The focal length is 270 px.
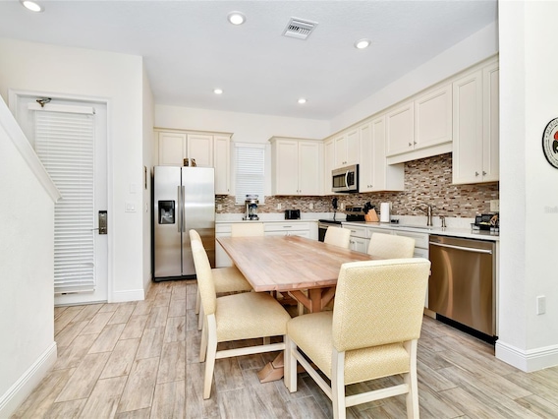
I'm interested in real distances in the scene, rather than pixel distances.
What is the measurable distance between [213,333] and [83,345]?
1396 millimetres

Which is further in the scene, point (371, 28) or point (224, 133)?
point (224, 133)

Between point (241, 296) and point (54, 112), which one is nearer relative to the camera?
point (241, 296)

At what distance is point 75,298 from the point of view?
295 cm

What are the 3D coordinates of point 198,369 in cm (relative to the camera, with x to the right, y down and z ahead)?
(-57, 111, 183)

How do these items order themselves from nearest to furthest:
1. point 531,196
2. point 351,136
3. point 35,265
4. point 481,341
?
point 35,265 < point 531,196 < point 481,341 < point 351,136

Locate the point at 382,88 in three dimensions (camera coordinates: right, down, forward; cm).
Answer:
(152, -181, 404)

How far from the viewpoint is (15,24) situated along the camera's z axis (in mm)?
2449

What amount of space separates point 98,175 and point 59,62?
1286 millimetres

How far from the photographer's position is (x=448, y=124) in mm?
2870

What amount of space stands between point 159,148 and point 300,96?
2456 millimetres

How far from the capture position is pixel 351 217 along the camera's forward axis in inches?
176

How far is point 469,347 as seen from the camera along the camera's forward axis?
2.22 metres

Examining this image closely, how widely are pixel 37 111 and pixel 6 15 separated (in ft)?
2.86

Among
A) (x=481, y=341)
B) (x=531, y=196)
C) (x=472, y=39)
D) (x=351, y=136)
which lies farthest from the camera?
(x=351, y=136)

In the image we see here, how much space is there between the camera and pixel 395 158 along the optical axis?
3.65 metres

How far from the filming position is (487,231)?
2.48 m

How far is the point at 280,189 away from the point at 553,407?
408 centimetres

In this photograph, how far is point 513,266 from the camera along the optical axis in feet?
6.60

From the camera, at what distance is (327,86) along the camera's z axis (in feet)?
13.0

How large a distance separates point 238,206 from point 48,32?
340 centimetres

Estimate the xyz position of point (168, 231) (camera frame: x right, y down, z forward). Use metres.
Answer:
(-1.69, 0.33, 3.94)

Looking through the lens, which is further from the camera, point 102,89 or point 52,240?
point 102,89
